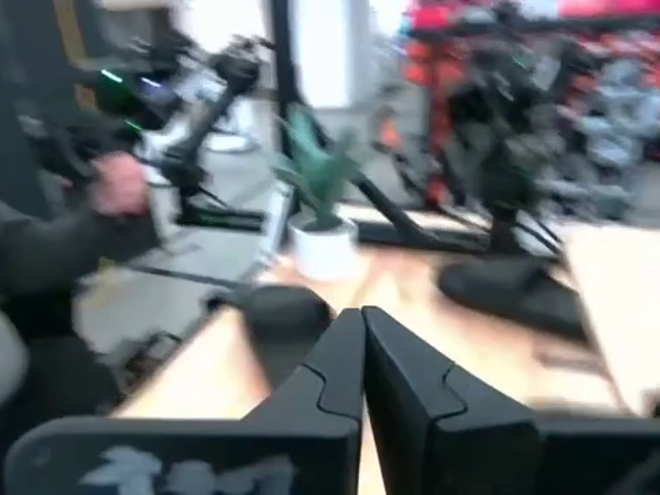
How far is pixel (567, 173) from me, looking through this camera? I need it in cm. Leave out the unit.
198

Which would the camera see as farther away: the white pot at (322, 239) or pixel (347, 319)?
white pot at (322, 239)

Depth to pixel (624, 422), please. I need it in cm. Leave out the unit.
4

